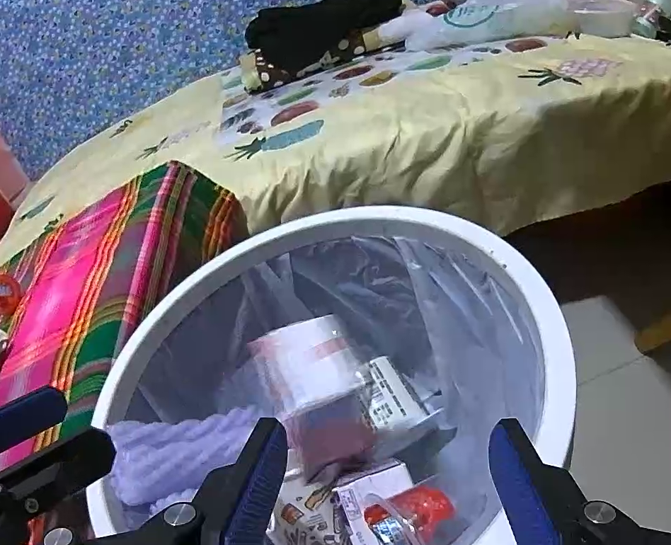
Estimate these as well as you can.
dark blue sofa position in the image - No dark blue sofa in this image
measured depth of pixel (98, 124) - 1.33 m
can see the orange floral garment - No
